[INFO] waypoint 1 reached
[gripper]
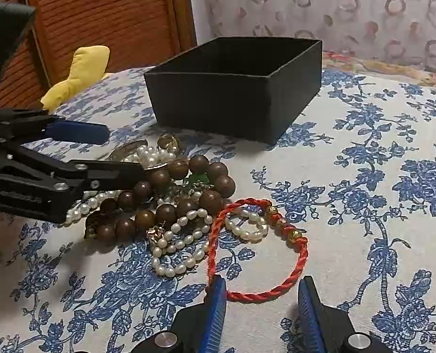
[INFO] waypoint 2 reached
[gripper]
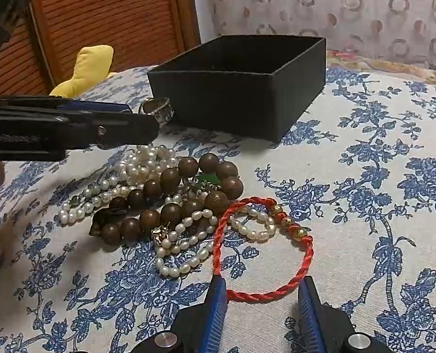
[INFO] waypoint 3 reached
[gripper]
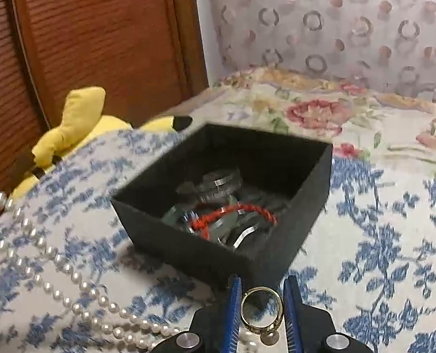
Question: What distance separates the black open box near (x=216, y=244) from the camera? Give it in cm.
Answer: 15.4

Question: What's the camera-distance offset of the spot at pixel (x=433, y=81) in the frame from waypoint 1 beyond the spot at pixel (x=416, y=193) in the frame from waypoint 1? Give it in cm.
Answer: 81.0

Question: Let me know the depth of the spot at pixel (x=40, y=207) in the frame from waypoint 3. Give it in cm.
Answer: 34.2

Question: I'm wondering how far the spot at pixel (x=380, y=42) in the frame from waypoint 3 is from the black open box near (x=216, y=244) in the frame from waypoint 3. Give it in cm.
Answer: 199.2

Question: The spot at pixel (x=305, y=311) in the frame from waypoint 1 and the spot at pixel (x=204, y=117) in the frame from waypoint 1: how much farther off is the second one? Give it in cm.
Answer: 15.3

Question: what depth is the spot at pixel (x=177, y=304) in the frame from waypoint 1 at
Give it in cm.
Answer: 13.4

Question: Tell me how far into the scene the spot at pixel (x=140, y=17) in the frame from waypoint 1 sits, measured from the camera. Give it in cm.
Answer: 111.9

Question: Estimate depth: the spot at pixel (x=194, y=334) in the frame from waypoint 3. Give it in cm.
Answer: 7.8

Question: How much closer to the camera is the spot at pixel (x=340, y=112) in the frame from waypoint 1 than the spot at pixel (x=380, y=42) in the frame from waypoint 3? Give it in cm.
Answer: 131.6

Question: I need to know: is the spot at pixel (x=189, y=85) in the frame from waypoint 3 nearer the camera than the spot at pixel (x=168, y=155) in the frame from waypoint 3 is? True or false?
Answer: false

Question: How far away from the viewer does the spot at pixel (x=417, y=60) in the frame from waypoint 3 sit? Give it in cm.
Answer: 148.4

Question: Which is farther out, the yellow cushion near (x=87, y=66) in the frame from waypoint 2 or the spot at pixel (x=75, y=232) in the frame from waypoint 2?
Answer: yellow cushion near (x=87, y=66) in the frame from waypoint 2

